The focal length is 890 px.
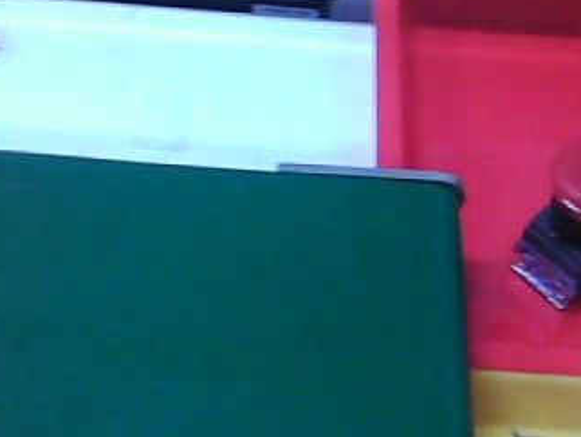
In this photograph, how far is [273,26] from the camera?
52.8cm

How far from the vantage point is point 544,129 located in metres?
0.483

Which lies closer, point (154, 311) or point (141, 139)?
point (154, 311)

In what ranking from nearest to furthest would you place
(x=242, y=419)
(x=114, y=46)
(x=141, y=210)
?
(x=242, y=419)
(x=141, y=210)
(x=114, y=46)

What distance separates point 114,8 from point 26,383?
0.285 m

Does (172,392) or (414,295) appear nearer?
(172,392)

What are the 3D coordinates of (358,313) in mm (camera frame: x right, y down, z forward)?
(26, 36, 334)

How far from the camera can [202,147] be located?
47.2 cm

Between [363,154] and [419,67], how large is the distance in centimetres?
7.2

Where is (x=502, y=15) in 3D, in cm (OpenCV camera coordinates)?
(12.1, -11.6, 51.7)

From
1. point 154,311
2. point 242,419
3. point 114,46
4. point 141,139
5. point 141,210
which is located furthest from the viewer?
point 114,46

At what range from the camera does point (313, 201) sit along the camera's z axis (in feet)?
1.196

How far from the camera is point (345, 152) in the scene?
472 mm

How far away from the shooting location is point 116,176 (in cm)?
36.9

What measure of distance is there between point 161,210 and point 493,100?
0.726 feet

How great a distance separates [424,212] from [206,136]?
0.513 feet

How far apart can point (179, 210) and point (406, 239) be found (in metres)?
0.092

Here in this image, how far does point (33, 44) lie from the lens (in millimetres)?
514

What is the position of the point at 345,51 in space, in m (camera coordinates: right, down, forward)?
(0.032, -0.095, 0.517)

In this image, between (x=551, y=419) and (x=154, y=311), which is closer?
(x=154, y=311)

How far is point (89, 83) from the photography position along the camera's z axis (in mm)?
497

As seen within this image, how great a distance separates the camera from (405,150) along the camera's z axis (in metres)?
0.438

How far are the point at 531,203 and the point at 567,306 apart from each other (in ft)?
0.208
